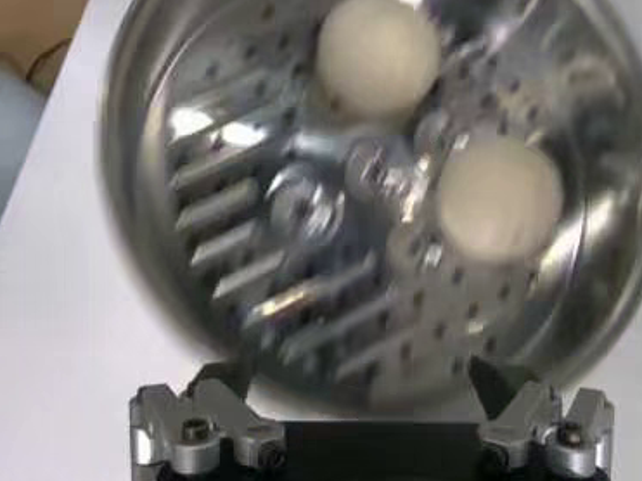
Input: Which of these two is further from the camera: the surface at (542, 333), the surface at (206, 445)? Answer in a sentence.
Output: Ranking the surface at (542, 333) and the surface at (206, 445) by depth, the farther comes out as the surface at (542, 333).
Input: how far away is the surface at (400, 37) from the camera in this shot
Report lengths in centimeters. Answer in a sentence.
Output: Seen from the camera, the surface at (400, 37) lies at a depth of 32.6cm.
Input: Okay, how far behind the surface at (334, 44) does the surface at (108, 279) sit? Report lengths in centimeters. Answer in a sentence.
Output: The surface at (108, 279) is farther from the camera than the surface at (334, 44) by 12.9cm.
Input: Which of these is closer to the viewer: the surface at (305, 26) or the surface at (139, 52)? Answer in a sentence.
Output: In the comparison between the surface at (305, 26) and the surface at (139, 52), the closer to the camera is the surface at (139, 52).
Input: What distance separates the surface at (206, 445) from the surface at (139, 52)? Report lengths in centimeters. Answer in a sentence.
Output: As the crow flies, the surface at (206, 445) to the surface at (139, 52) is 22.0cm.
